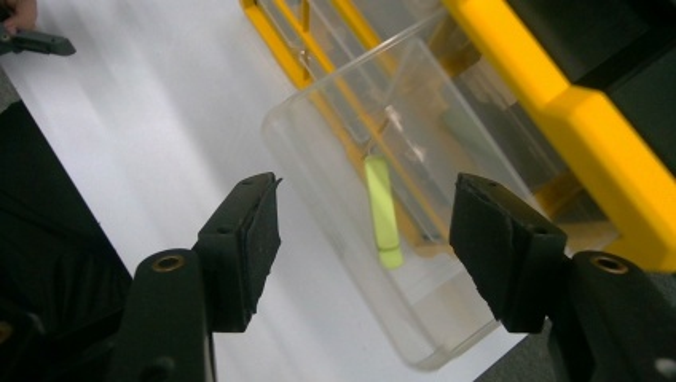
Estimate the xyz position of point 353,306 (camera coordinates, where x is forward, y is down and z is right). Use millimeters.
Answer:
(414, 139, 19)

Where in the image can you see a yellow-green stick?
[383, 212]

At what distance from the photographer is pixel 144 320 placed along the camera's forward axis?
56mm

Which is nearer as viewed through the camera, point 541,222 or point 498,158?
point 541,222

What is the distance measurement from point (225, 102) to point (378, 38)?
0.27 meters

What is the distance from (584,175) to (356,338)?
1.090 feet

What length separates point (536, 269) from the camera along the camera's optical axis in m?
0.07

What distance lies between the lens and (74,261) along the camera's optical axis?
1.465 ft

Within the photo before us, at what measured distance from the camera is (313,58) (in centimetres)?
35.8

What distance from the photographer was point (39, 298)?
42.1cm

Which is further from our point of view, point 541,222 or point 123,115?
point 123,115

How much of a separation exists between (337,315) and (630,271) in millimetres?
374

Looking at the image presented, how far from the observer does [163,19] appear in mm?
449

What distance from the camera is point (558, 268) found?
0.238 feet

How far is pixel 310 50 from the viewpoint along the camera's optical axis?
1.133 ft

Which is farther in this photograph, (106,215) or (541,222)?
(106,215)

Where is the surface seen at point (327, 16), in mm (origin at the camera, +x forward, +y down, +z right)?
(270, -137, -8)

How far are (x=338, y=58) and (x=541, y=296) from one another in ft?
0.89
